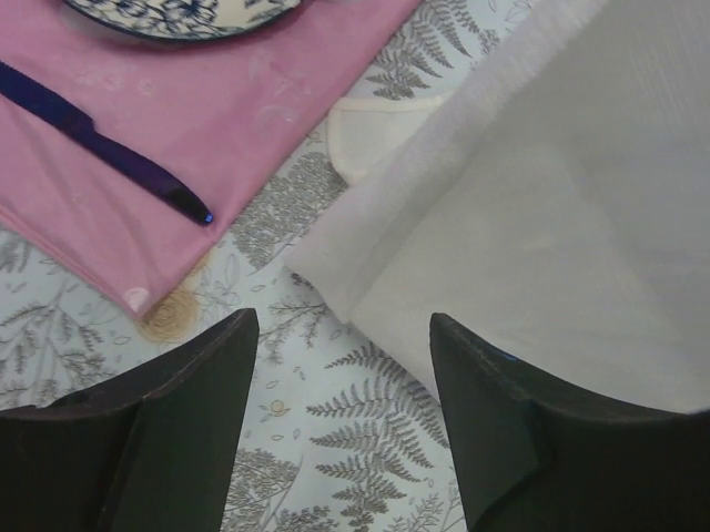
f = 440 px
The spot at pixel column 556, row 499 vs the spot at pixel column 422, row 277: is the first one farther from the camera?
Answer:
no
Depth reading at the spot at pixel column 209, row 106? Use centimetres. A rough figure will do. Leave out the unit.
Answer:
29
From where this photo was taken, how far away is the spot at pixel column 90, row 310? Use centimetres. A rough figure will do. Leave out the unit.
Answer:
27
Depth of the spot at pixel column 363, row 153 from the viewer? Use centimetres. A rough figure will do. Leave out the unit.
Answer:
31
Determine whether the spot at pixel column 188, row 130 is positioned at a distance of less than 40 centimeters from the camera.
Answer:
yes
